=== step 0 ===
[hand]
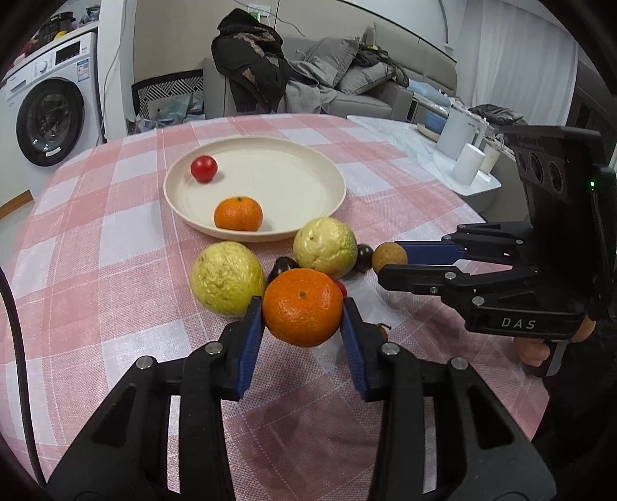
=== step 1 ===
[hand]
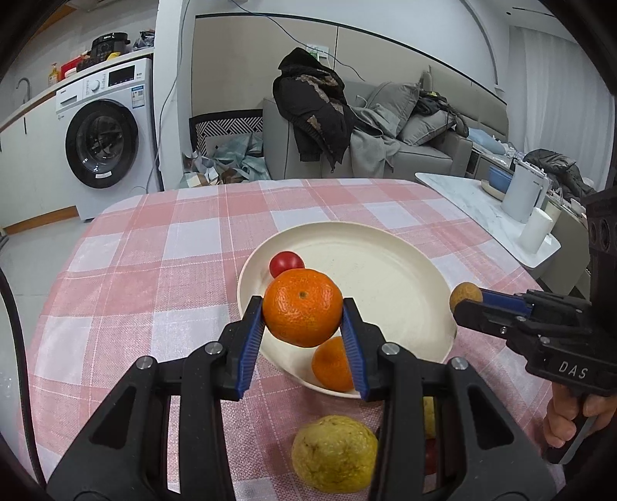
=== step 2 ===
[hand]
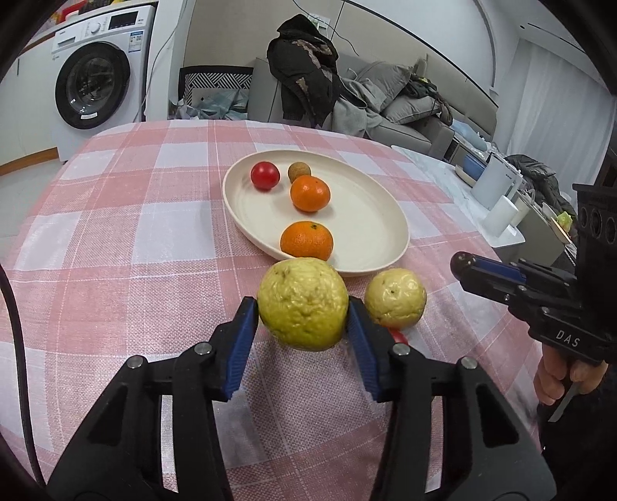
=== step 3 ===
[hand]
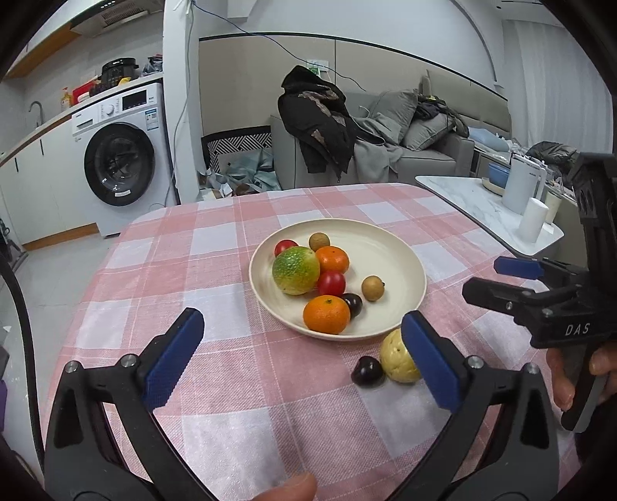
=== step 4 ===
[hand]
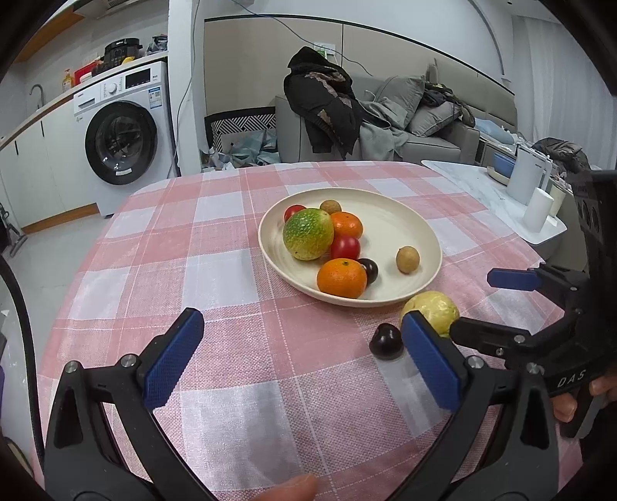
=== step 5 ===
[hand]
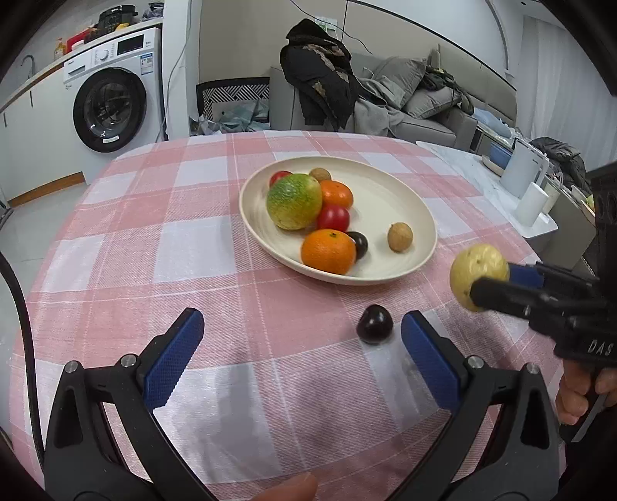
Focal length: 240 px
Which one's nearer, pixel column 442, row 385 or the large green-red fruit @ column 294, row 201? pixel column 442, row 385
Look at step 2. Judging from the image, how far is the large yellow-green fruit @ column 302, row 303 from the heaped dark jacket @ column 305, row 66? around 41.1in
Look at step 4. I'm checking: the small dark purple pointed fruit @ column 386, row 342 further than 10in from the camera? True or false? false
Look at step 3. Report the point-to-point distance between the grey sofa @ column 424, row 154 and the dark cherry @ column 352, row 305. around 57.1in
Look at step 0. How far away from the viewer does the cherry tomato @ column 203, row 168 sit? around 9.5in
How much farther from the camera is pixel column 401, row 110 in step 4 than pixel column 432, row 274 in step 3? 37.4in
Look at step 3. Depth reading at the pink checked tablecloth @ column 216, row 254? around 12.3in
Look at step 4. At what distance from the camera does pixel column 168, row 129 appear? around 39.4in
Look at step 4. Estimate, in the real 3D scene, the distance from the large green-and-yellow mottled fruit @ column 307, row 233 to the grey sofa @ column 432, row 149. around 54.2in
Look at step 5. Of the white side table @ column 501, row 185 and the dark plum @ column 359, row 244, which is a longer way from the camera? the white side table
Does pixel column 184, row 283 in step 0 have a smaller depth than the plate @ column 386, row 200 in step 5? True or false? true
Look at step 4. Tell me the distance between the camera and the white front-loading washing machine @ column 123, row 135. around 40.8in
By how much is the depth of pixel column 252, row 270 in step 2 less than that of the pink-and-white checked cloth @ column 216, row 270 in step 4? 1.8in
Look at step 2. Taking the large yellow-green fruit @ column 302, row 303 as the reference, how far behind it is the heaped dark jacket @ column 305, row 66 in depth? around 27.7in
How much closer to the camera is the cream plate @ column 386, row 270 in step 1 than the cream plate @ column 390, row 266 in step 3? 1.6in
